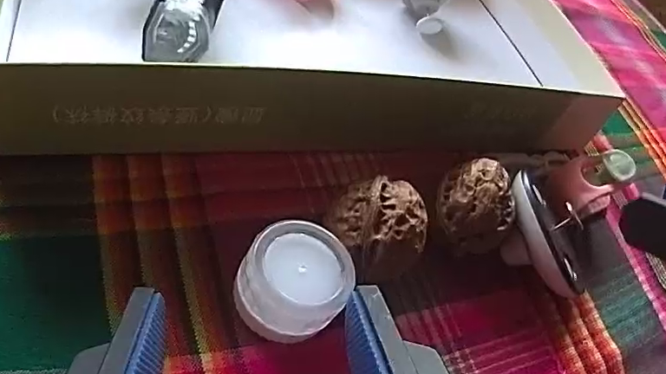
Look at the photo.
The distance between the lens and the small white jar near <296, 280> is 12 centimeters.
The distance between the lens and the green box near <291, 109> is 15 centimeters.
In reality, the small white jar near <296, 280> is 3 centimeters wide.
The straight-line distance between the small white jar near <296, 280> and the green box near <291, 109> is 5 centimeters.
